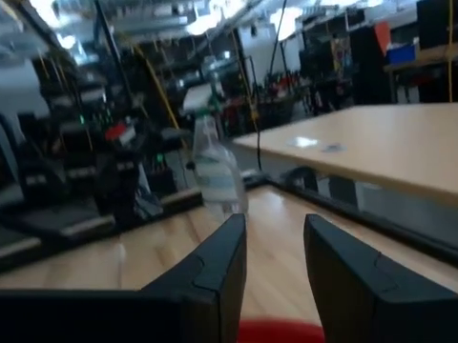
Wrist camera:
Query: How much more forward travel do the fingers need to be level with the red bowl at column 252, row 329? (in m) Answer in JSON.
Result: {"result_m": 0.048}
